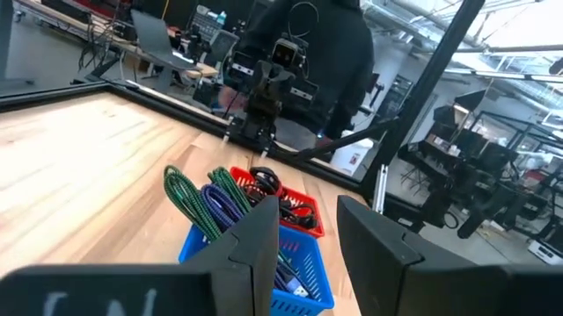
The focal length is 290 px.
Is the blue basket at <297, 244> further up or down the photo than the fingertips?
The blue basket at <297, 244> is further down in the photo.
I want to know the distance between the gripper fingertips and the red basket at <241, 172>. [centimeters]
Distance from the claw tips to the red basket at <241, 172> is estimated at 36 cm.
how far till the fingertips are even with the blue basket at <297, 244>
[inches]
The gripper's remaining advance to be level with the blue basket at <297, 244> is 8 in.
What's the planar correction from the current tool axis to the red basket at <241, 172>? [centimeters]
The alignment correction needed for the red basket at <241, 172> in the gripper frame is 8 cm left and 12 cm down.
